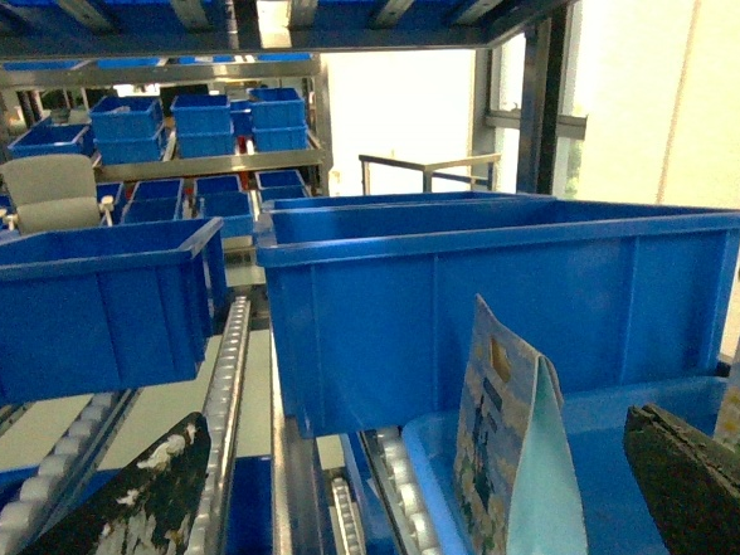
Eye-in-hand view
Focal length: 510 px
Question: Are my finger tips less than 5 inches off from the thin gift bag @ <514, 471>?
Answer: no

